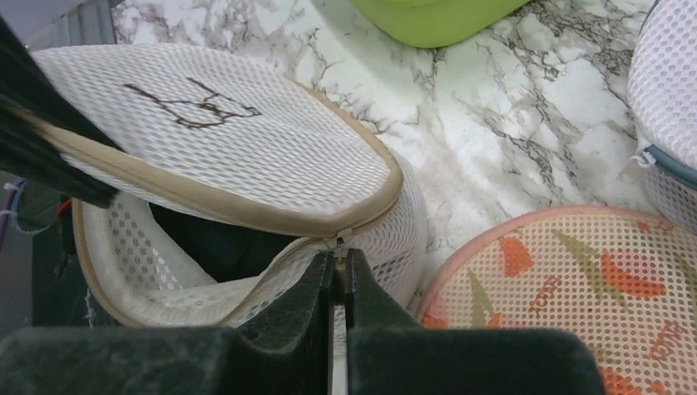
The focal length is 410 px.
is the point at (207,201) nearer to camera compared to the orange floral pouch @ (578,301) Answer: Yep.
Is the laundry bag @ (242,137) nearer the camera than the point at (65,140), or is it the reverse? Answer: The point at (65,140).
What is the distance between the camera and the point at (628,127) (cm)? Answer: 26.4 cm.
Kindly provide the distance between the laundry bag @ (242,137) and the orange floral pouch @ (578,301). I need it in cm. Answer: 17.7 cm.
